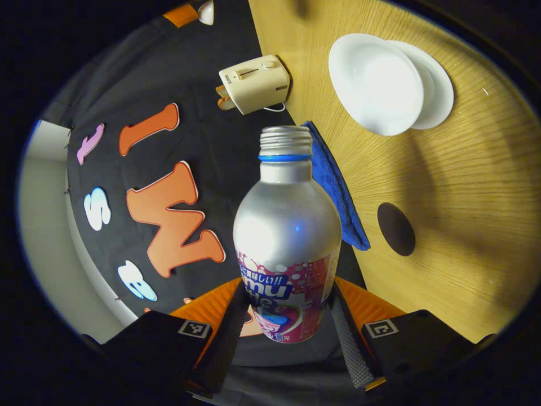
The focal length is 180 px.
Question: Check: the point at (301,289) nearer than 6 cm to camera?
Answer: No

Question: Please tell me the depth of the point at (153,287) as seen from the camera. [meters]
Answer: 0.538 m

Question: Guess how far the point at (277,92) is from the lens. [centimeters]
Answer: 38.4 cm

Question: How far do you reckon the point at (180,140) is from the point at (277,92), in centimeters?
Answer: 37.0 cm

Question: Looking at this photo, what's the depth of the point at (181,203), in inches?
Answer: 20.1 in

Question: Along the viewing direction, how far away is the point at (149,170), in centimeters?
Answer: 52.4 cm

